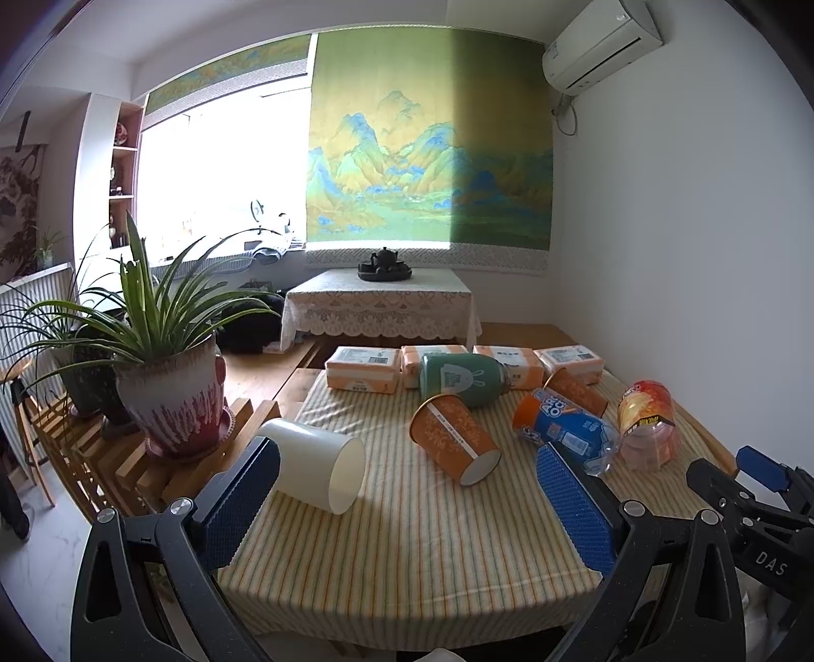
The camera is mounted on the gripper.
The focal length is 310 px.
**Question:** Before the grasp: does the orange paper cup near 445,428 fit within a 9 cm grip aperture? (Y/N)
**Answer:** Y

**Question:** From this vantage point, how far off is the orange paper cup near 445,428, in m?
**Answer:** Depth: 0.30 m.

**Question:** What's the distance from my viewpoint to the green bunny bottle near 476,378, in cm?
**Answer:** 41 cm or so.

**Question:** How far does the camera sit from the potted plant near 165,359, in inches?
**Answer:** Around 10 in.

